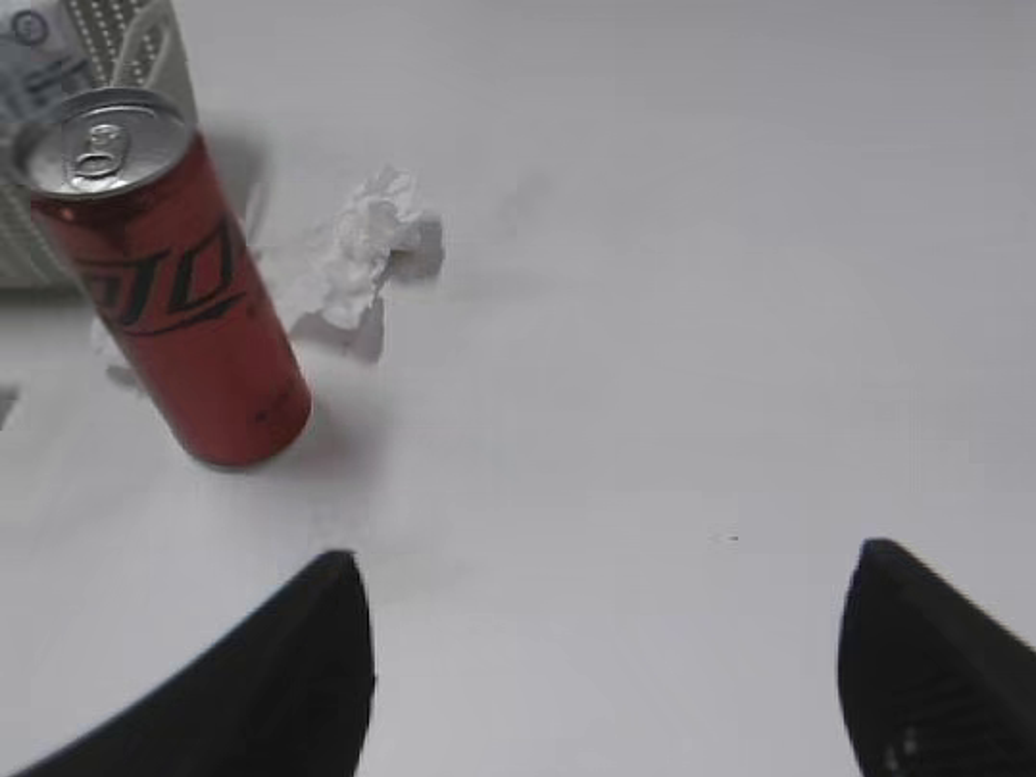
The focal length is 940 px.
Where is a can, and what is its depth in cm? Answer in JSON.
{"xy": [118, 174], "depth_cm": 27.7}
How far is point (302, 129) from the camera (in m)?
0.517
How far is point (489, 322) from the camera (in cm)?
43.0
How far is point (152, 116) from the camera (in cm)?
29.3
